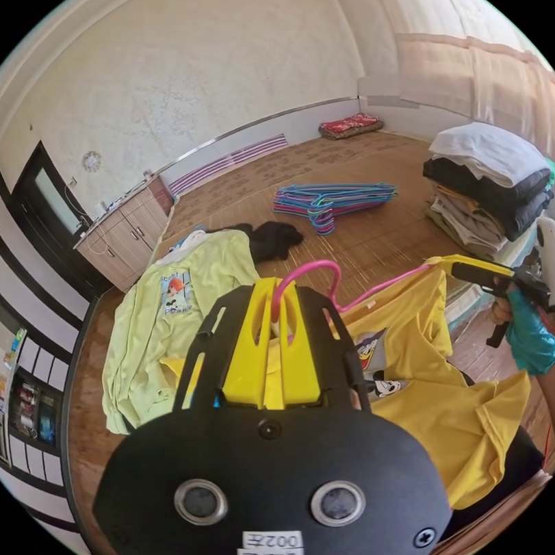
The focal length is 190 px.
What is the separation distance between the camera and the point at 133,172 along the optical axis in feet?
5.255

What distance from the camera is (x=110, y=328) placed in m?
1.780

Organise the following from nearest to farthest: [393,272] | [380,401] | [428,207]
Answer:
[380,401] < [393,272] < [428,207]

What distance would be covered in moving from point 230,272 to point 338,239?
0.376 m

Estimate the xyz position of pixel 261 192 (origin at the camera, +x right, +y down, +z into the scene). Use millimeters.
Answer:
(-104, -535, 1149)

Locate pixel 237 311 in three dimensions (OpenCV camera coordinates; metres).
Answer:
(-0.020, 0.017, 0.094)

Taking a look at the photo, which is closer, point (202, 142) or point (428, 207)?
point (428, 207)

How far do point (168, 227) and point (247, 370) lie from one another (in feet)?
5.337

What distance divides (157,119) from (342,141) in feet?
6.170

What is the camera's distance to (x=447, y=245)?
46.8 cm

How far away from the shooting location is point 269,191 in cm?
112.0

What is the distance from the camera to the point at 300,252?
654 millimetres

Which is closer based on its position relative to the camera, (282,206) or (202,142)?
(282,206)

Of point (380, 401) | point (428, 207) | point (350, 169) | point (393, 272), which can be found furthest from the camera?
point (350, 169)

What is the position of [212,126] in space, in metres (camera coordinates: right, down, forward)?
(-0.675, -1.557, 1.573)

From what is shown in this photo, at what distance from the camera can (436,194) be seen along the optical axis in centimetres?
48.2

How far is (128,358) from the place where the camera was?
489 millimetres

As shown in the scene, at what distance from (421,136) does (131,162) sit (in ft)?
9.559

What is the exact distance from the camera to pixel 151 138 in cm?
144.3

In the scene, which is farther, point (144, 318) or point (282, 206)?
point (282, 206)

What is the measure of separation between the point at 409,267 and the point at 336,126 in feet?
6.232

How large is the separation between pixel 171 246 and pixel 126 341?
2.341 ft

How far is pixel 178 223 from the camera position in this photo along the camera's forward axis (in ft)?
4.392
